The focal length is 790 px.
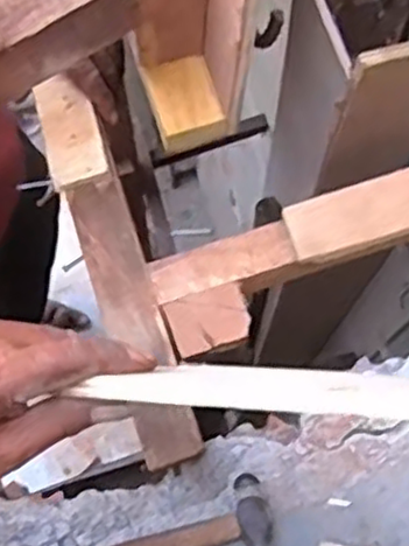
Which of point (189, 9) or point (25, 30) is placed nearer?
point (25, 30)

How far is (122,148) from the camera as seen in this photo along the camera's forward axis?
5.310 ft

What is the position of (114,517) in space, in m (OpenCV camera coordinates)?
(-0.075, 0.204, 0.655)

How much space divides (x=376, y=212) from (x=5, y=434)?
0.356 meters

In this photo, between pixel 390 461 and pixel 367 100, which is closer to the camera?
pixel 390 461

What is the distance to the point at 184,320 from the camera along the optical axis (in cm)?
64.2

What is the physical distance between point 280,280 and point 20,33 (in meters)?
0.285

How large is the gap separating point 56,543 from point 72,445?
963 mm

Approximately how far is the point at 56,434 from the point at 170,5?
1.096 ft

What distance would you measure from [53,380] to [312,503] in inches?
12.22

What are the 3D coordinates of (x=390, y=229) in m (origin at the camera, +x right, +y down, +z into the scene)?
(0.148, -0.034, 0.630)

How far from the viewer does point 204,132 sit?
0.656m

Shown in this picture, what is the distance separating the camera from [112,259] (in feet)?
2.142

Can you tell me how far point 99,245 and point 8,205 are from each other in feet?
1.429

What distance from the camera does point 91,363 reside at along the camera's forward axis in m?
0.405

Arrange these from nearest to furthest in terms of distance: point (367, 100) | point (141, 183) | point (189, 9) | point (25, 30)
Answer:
point (25, 30) < point (189, 9) < point (367, 100) < point (141, 183)

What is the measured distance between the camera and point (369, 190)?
2.087 feet

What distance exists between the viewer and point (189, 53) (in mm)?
655

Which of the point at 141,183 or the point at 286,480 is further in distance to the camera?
the point at 141,183

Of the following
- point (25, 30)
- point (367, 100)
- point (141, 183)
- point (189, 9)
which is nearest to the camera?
point (25, 30)

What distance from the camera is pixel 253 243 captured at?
655 millimetres

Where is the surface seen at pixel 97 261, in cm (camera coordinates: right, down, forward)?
(-8.9, -0.9, 65.5)

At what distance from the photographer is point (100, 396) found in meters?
0.412
